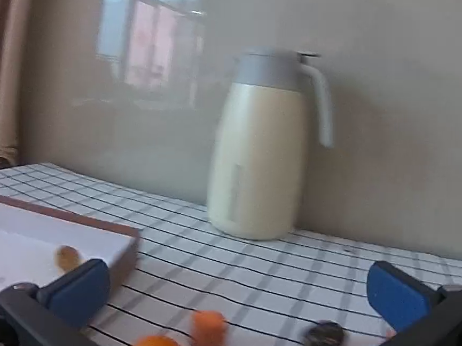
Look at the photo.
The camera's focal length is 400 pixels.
If a robot planned a grasp for the cut orange chunk assuming it was the size of the jug, would it underestimate or overestimate the object's width?
overestimate
Which of the cut orange chunk or the olive-brown fruit located at (66,256) would a right-to-left scan of the image pass over second?
the olive-brown fruit
Trimming a strip off just one side edge, which side, right or left, would you crop to cut out the jug but keep the olive-brown fruit located at (66,256)?
right
Which would take more wrapping paper to cover completely, the cut orange chunk or the jug?
the jug
If objects were handed over in order from the top of the image to the bottom, which of the dark wrinkled fruit located at (323,338) or the jug would be handed over last?
the dark wrinkled fruit
Is it accurate to tell a viewer of this photo that the cut orange chunk sits on the left side of the dark wrinkled fruit located at (323,338)?
yes
